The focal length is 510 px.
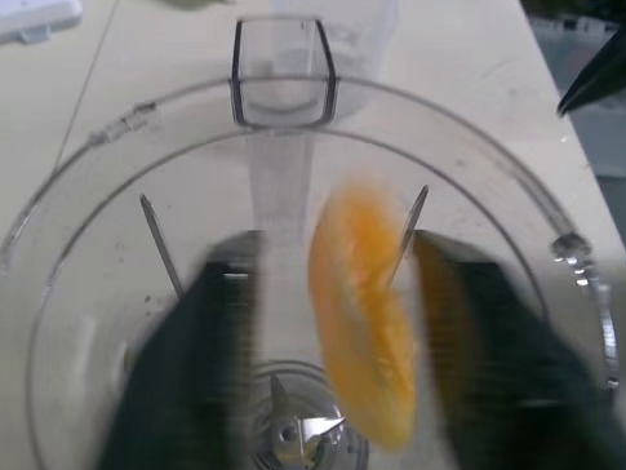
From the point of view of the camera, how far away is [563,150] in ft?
1.215

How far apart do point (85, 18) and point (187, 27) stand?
0.301ft

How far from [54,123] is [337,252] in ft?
1.057

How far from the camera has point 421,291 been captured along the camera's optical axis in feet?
0.335

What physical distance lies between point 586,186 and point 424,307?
30.1cm

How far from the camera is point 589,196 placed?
345 millimetres

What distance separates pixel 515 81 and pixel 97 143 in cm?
37.5

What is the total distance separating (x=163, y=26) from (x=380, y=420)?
423 millimetres

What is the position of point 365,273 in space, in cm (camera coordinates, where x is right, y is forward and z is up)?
(1.1, 11.3, -0.8)

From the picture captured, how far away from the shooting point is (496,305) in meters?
0.078

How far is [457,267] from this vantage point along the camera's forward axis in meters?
0.089

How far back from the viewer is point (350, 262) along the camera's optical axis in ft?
0.378

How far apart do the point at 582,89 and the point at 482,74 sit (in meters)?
0.213

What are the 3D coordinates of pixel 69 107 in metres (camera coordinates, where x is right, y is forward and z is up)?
(-0.184, 0.369, 0.096)

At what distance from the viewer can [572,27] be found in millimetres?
1188

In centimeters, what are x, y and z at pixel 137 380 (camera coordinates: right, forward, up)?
(-2.4, 6.9, -2.0)

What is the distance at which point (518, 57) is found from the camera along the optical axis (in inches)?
16.92

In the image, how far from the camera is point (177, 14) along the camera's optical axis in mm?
443
